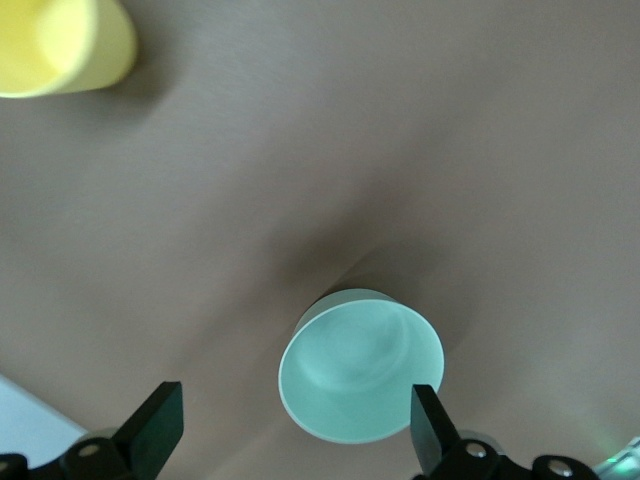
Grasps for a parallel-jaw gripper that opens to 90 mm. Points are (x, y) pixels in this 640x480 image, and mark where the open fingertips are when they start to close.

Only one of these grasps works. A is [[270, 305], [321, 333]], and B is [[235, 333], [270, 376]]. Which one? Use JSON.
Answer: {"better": "A", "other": "finger_hits_object"}

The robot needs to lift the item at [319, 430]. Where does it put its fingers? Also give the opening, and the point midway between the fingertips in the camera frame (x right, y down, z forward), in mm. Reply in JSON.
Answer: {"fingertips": [[270, 385], [308, 372]], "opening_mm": 31, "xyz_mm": [-26, 104, 300]}

